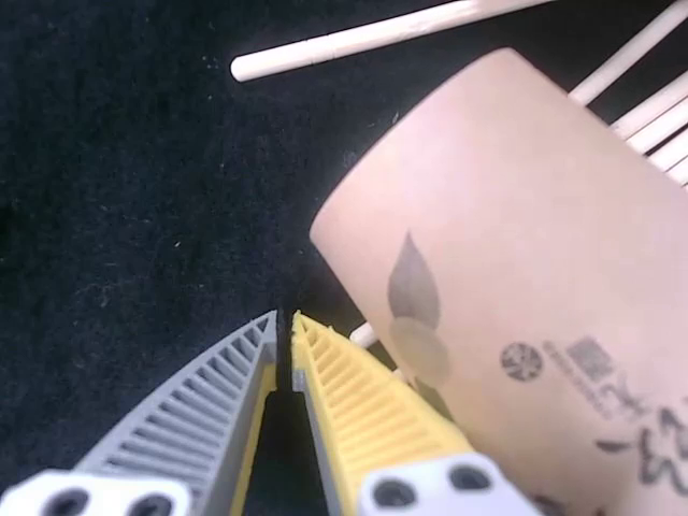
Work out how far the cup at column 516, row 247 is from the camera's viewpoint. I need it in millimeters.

~78 millimeters.

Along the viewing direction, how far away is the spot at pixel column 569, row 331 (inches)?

~2.9 inches.

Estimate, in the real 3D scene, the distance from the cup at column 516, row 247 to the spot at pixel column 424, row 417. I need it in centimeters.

~3.7 centimeters.

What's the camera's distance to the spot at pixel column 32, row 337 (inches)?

~5.0 inches.

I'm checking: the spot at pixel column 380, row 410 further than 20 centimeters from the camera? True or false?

False.

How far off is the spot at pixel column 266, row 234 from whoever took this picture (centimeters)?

~13.2 centimeters.

